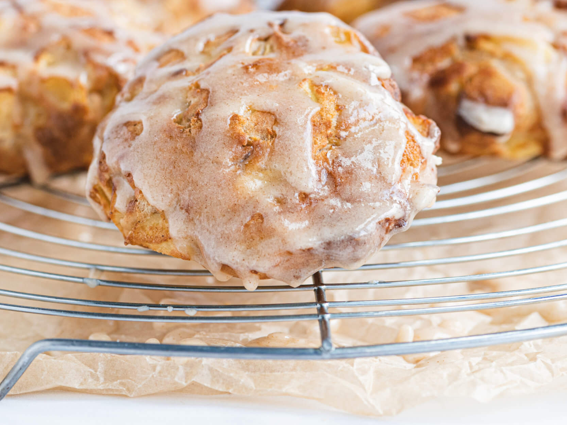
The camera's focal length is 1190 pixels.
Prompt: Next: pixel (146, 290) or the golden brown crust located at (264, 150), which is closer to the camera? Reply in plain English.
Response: The closer one is the golden brown crust located at (264, 150).

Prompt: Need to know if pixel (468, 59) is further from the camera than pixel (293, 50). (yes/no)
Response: Yes.

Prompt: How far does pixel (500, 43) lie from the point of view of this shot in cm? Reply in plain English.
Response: About 35.9cm from the camera.

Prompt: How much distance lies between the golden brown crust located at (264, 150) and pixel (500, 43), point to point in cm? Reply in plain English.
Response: It comes to 10.3cm.

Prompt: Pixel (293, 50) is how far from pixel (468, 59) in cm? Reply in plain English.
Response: I get 7.3cm.

